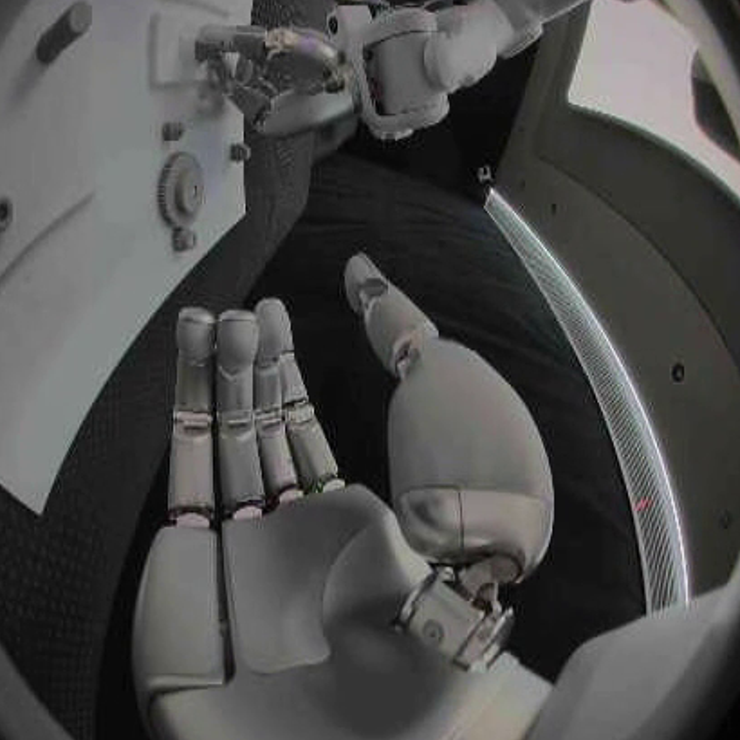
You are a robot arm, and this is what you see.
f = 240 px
Tell me if the spot at pixel column 545, row 174 is nearer to the camera than 46 cm.
No
Under 6 cm from the camera, the spot at pixel column 143, row 253?
No
What's the extra depth of the spot at pixel column 482, row 136 beyond the spot at pixel column 215, row 251?
Just about 92.7 cm.
Give the depth of the spot at pixel column 419, row 190 relative to the camera.
Estimated at 126.1 cm.
From where this photo was taken, how far away is the spot at pixel column 163, row 320?
19.9 cm or so.
Depth estimate for the spot at pixel column 174, row 374, please.
It's 22.6 cm away.
How much distance lies between the spot at pixel column 163, row 320 and the spot at pixel column 545, row 174, point to point?
Close to 190.8 cm.
